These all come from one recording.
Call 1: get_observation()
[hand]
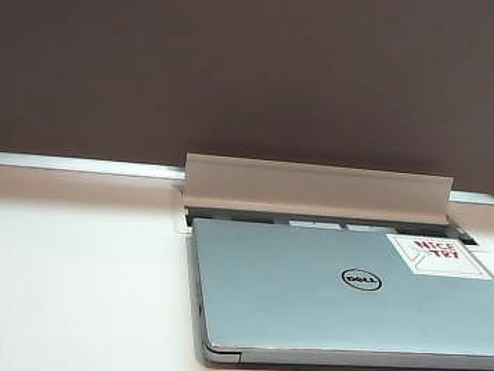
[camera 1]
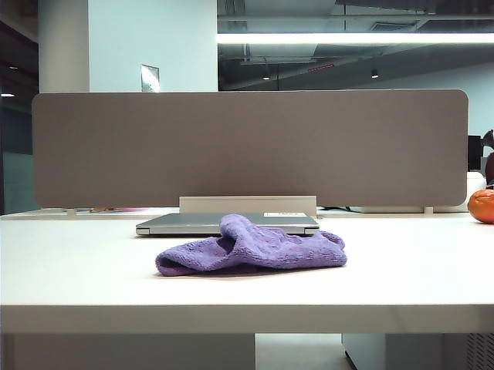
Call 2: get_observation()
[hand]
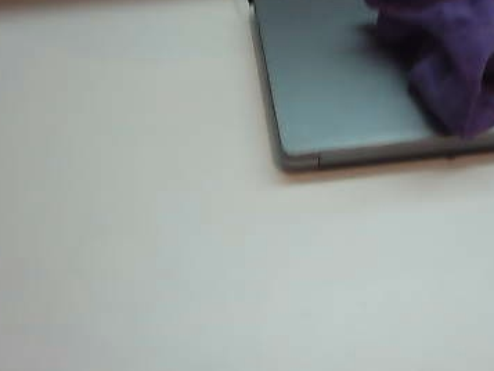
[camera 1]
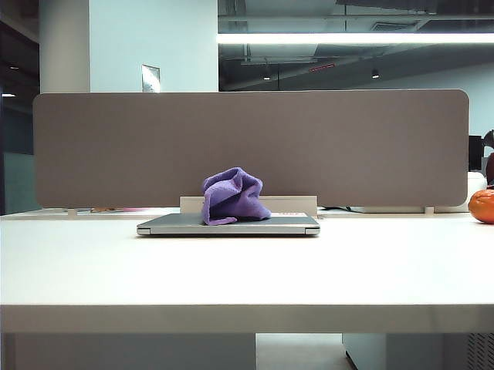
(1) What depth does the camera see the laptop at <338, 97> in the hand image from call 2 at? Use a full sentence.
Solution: Along the camera's viewing axis, the laptop at <338, 97> in the hand image from call 2 is 0.486 m out.
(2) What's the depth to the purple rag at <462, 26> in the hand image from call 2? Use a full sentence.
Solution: From where the picture was taken, the purple rag at <462, 26> in the hand image from call 2 is about 0.422 m away.
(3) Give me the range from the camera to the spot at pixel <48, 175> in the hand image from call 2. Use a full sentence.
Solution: The range from the camera to the spot at pixel <48, 175> in the hand image from call 2 is 0.477 m.
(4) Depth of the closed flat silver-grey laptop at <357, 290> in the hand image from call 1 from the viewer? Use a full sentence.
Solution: The z-distance from the camera to the closed flat silver-grey laptop at <357, 290> in the hand image from call 1 is 0.603 m.
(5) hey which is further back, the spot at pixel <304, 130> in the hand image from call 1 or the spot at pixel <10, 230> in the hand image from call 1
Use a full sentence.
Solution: Of the spot at pixel <304, 130> in the hand image from call 1 and the spot at pixel <10, 230> in the hand image from call 1, the more remote from the camera is the spot at pixel <304, 130> in the hand image from call 1.
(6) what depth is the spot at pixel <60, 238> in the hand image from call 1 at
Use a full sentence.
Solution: Relative to the camera, the spot at pixel <60, 238> in the hand image from call 1 sits at a depth of 0.652 m.
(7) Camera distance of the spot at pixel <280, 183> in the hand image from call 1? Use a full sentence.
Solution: The z-distance from the camera to the spot at pixel <280, 183> in the hand image from call 1 is 0.812 m.
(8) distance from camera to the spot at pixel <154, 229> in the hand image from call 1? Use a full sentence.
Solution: The image puts the spot at pixel <154, 229> in the hand image from call 1 at a depth of 0.697 m.
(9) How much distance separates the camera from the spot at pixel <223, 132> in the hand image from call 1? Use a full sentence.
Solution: The depth of the spot at pixel <223, 132> in the hand image from call 1 is 0.803 m.
